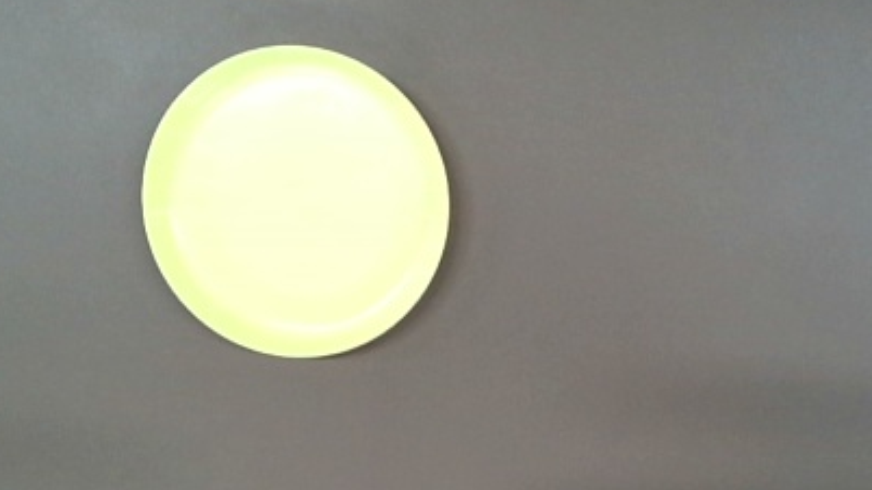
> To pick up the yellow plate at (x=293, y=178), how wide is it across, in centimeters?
Probably around 18.4 cm.
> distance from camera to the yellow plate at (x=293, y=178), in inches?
I'd estimate 20.2 in.
